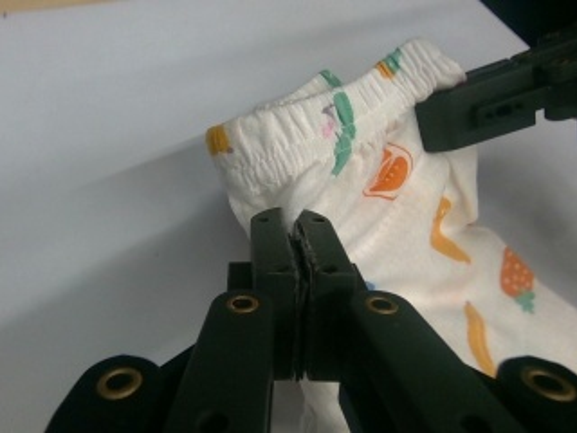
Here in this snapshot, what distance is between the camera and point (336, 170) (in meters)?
0.119

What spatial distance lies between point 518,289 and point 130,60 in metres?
0.217

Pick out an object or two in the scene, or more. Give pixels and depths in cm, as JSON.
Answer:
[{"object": "shorts", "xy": [412, 235], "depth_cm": 15.9}]

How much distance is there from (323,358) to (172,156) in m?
0.111

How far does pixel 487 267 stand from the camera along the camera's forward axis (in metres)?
0.198

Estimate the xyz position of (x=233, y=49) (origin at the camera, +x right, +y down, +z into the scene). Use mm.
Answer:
(-30, -90, 209)

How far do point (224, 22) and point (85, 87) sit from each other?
0.311 ft

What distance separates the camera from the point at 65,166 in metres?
0.138

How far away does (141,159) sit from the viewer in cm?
15.3

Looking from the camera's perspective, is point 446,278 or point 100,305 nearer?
point 100,305

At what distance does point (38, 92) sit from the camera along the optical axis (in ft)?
0.485

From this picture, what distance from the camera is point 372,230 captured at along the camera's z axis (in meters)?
0.140

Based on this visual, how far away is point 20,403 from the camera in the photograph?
0.325ft

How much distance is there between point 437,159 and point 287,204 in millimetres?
92

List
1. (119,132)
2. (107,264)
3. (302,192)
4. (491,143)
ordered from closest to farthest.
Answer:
(302,192) < (107,264) < (119,132) < (491,143)

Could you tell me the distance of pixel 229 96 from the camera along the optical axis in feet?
0.624

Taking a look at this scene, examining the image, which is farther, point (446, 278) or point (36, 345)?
point (446, 278)

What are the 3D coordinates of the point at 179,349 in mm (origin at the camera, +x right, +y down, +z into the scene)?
(-36, 43, 124)
